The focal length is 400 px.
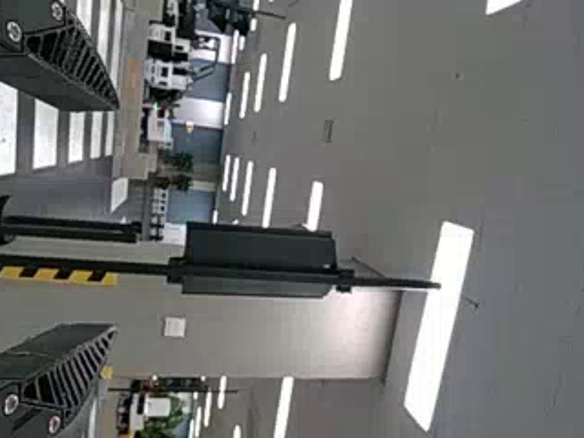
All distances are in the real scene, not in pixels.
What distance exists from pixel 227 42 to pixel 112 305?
34.303 ft

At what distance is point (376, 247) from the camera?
10.491 ft

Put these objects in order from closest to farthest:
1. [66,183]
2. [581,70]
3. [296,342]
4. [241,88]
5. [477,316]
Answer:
[581,70]
[477,316]
[296,342]
[66,183]
[241,88]

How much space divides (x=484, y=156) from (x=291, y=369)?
178.1cm

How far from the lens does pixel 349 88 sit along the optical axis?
406.0 cm

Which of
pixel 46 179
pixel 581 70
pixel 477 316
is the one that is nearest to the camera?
pixel 581 70

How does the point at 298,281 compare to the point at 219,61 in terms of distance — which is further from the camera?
the point at 219,61

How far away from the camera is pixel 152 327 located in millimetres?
2382

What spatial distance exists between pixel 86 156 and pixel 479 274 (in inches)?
162.75

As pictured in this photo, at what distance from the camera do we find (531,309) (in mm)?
1814

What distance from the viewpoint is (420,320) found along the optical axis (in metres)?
2.577

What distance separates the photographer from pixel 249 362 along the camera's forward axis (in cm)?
259.7

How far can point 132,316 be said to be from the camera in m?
2.338

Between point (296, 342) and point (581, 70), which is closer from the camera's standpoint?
point (581, 70)

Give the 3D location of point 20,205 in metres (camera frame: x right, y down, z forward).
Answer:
(-1.940, -0.098, 2.661)

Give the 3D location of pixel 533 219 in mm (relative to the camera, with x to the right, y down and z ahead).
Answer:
(1079, 4, 1854)

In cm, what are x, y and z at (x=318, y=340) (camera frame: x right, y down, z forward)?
(17.4, 82.8, 271.7)

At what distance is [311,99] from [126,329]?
12.546 feet

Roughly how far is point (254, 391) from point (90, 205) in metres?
3.643

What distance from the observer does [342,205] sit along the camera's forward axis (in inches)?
154.04

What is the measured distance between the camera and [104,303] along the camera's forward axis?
228.1 centimetres

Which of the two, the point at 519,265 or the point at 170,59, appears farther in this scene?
the point at 170,59

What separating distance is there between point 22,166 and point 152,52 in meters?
6.573
